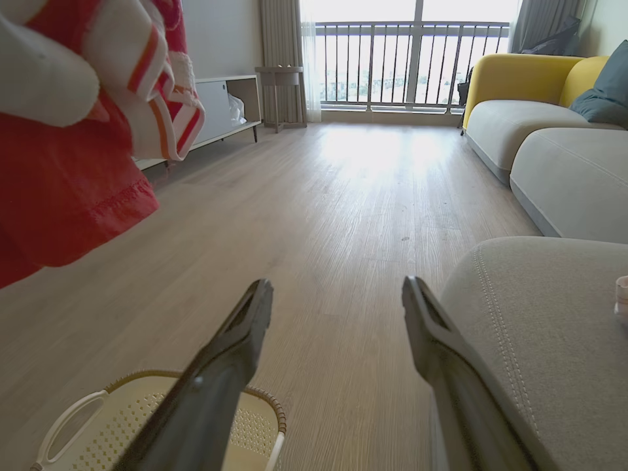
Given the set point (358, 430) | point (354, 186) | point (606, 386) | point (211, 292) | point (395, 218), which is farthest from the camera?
point (354, 186)

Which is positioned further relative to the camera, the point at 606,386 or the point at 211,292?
the point at 211,292

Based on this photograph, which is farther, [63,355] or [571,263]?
[63,355]

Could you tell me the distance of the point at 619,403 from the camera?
0.22 meters

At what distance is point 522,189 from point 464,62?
2.49m

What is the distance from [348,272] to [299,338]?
0.31 meters

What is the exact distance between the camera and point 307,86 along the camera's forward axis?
10.916ft

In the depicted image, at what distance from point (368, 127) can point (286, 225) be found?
7.268ft

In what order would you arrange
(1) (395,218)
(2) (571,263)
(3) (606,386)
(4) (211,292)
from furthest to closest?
(1) (395,218) > (4) (211,292) > (2) (571,263) > (3) (606,386)

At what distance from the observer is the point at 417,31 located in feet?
10.30

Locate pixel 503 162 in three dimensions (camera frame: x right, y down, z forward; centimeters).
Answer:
(95.8, -36.8, 157.5)

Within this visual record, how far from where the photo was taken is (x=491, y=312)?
363 millimetres

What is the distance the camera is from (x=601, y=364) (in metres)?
0.25

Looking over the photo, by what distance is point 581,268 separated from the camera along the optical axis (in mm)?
374

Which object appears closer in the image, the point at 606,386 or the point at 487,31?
the point at 606,386

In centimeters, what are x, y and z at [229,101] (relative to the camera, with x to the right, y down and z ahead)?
(-56.5, -89.7, 220.6)

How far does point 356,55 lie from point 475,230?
9.362ft

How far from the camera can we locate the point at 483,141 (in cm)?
196.0

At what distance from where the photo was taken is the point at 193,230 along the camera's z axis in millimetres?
1345

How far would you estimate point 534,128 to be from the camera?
143.4cm

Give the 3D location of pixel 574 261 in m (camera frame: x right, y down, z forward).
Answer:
(0.333, 0.033, 0.389)

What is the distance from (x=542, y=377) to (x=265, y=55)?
3684 millimetres

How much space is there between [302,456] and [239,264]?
663 millimetres
